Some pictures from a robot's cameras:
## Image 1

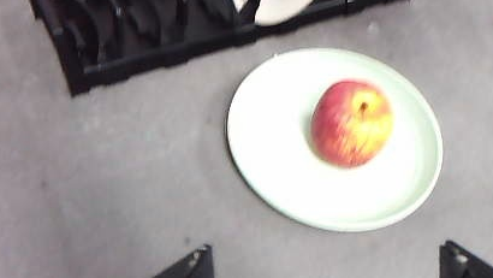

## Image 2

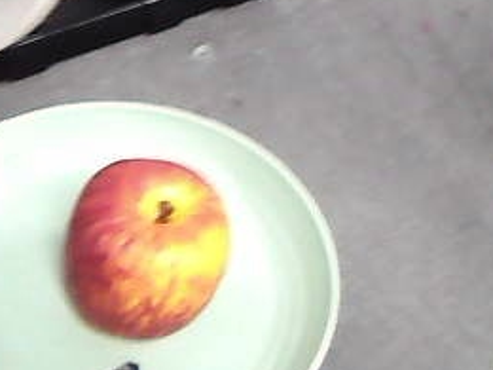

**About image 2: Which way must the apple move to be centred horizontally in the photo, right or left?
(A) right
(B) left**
A

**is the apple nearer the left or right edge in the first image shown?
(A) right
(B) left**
A

